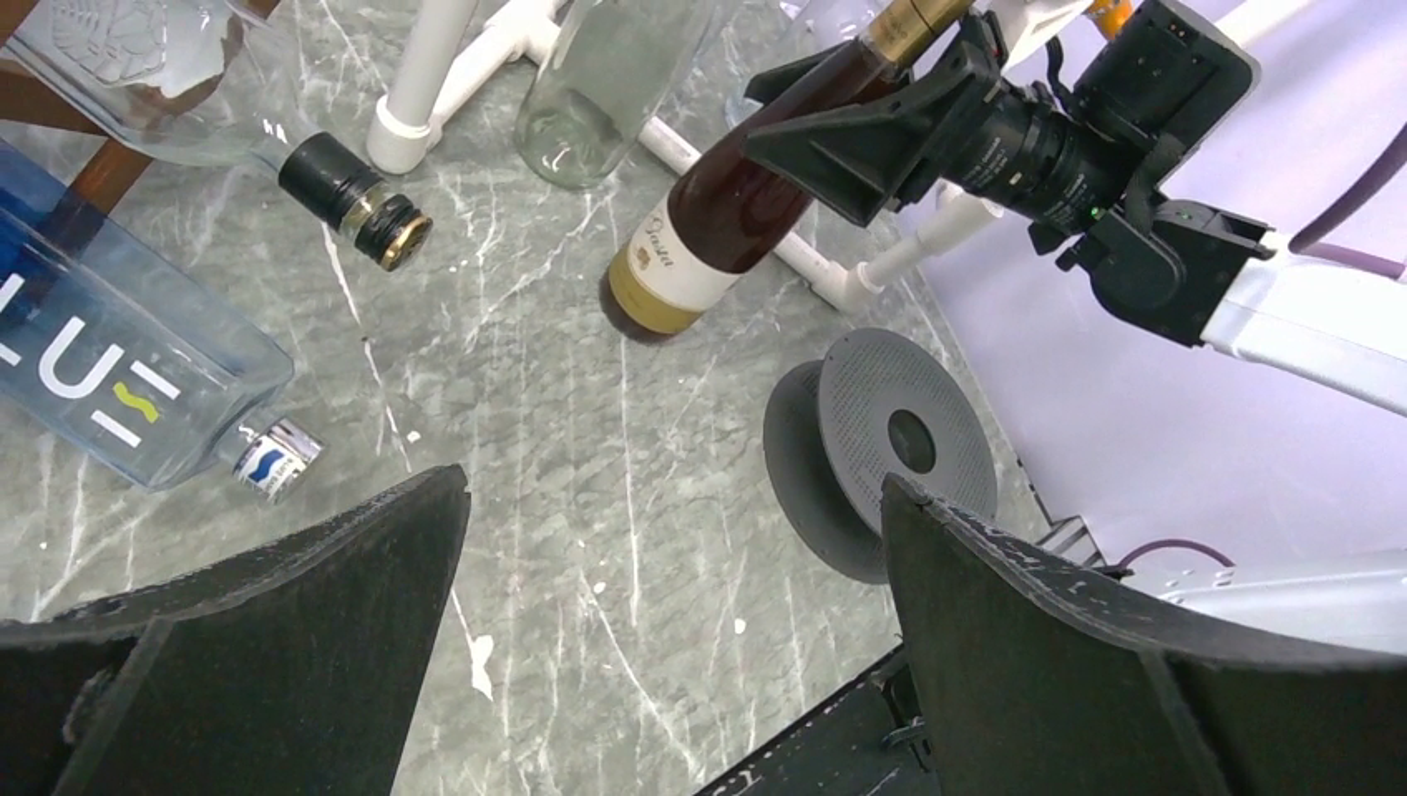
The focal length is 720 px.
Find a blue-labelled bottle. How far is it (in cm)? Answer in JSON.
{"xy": [138, 365], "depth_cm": 26.4}
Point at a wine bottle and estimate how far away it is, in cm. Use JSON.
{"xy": [725, 216], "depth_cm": 43.0}
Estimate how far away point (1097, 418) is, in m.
0.748
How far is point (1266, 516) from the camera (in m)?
0.657
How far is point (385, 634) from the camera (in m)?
0.112
